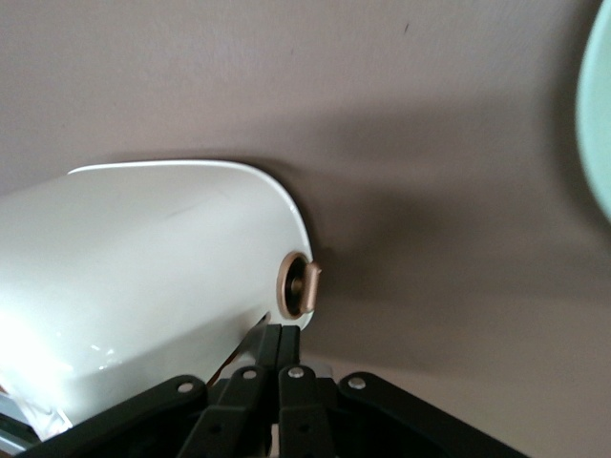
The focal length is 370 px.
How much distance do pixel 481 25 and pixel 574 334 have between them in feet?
0.559

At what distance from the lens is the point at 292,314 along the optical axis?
0.677 feet

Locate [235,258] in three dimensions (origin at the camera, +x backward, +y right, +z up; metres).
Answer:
(-0.171, -0.034, -0.013)

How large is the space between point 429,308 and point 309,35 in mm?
173

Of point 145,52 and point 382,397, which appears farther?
point 145,52

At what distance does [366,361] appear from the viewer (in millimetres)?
268

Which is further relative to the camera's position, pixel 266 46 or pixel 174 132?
pixel 174 132

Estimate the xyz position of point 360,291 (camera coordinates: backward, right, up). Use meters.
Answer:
(-0.245, 0.034, -0.041)

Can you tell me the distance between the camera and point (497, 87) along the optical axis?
0.169 metres

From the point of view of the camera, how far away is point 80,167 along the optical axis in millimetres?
297

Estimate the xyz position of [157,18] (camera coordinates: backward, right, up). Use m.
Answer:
(-0.220, -0.092, 0.128)

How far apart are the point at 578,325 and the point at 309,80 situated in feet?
0.655

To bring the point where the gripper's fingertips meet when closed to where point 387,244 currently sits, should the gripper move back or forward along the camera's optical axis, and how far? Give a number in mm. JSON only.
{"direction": "forward", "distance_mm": 69}

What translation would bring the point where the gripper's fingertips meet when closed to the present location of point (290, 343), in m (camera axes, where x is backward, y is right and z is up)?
(0.007, 0.002, 0.007)

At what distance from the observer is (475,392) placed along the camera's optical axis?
0.244 m

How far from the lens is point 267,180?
216 millimetres

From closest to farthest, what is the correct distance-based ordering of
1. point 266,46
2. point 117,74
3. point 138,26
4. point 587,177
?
point 587,177 < point 266,46 < point 138,26 < point 117,74

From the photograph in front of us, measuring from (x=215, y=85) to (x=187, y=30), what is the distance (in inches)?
1.35

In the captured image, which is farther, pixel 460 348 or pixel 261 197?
pixel 460 348

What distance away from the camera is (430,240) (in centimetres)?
21.3

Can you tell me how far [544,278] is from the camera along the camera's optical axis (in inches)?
7.74

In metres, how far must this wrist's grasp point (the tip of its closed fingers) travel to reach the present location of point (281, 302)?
0.046

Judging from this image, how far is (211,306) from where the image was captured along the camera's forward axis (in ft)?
0.502

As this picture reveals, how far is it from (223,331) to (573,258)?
0.580 ft

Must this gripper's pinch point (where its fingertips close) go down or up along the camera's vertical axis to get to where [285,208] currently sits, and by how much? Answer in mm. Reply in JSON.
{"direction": "up", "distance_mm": 66}

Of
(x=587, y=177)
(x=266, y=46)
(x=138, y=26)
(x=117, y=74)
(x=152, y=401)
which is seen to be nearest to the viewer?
(x=152, y=401)

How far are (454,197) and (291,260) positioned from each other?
95 millimetres
